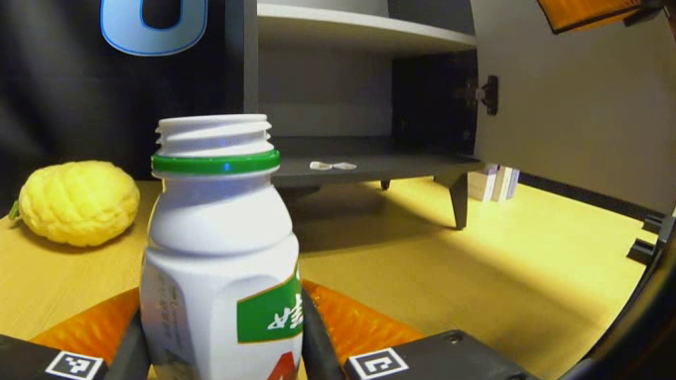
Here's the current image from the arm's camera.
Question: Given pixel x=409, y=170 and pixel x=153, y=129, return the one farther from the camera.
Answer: pixel x=153, y=129

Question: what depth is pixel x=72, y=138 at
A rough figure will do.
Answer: about 0.56 metres

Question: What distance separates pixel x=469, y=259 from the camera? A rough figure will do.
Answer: about 0.47 metres

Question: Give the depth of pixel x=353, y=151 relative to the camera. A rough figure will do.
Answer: about 0.52 metres

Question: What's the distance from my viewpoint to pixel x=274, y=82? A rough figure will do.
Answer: about 0.58 metres

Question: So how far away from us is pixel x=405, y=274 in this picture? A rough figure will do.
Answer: about 0.43 metres

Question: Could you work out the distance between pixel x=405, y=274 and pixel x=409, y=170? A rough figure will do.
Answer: about 0.16 metres

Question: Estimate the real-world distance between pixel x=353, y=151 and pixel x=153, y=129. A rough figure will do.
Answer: about 0.49 metres

